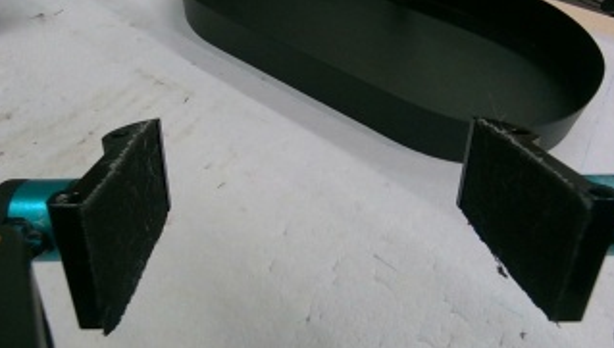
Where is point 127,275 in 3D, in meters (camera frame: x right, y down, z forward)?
(-0.036, 0.020, 0.082)

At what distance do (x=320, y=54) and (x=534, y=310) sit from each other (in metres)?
0.196

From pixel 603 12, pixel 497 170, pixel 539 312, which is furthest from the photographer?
pixel 603 12

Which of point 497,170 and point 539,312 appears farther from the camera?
point 539,312

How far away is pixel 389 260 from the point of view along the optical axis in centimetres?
19.2

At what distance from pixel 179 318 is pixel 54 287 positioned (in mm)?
57

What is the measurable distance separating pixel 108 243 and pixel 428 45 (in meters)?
0.279

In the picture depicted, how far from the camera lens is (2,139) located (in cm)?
22.4

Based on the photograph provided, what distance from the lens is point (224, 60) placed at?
0.279 metres

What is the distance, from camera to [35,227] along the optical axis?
0.244ft

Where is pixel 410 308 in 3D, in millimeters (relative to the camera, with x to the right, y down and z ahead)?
(43, 56, 179)

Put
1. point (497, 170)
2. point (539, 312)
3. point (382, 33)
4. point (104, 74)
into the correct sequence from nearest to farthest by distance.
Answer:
point (497, 170) → point (539, 312) → point (104, 74) → point (382, 33)

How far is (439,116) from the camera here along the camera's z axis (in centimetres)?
21.4

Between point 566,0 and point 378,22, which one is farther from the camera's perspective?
point 566,0

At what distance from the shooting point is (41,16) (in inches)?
11.96

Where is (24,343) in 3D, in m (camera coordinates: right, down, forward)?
(-0.034, 0.020, 0.048)

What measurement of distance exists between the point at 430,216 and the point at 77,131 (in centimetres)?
19.8

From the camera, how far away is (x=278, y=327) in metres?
0.170

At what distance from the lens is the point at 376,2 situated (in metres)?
0.335

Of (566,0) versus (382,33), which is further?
(566,0)

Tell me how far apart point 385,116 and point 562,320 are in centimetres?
16.2

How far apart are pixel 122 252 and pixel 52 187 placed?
0.062ft

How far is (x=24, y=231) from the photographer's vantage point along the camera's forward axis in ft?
0.240
